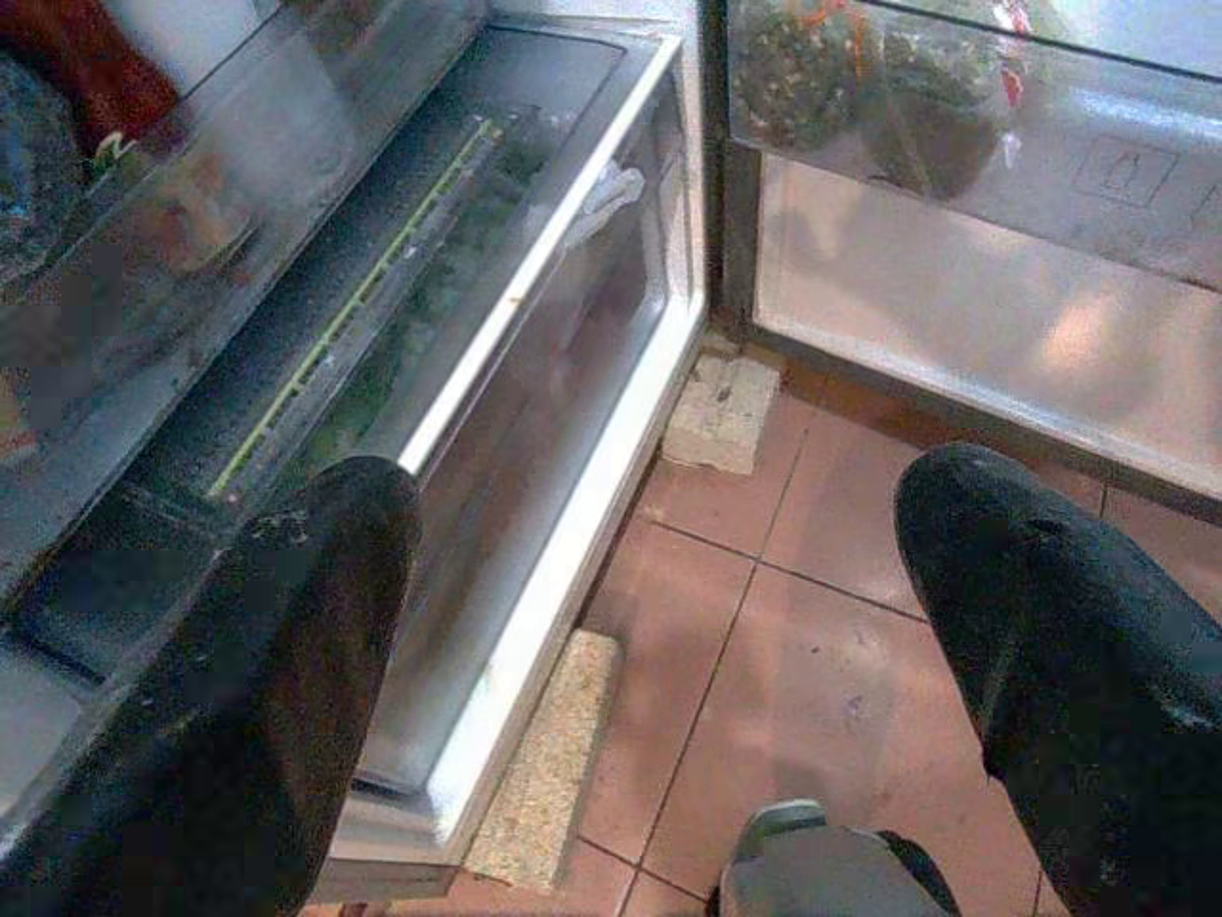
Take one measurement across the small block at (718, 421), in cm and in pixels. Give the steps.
Real size ≈ 11.1 cm
Endpoints: (705, 465), (737, 357)
Apparent size = √((737 − 705)² + (465 − 357)²) = 113 px
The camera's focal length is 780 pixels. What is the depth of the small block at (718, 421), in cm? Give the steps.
Depth = focal length × real size ÷ apparent size = 780 × 11.1 ÷ 113 = 76.6 cm
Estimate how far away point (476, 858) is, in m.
0.598
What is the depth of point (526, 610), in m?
0.602
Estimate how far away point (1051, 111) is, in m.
0.340
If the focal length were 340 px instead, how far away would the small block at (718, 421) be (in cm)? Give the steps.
Depth = focal length × real size ÷ apparent size = 340 × 11.1 ÷ 113 = 33.4 cm
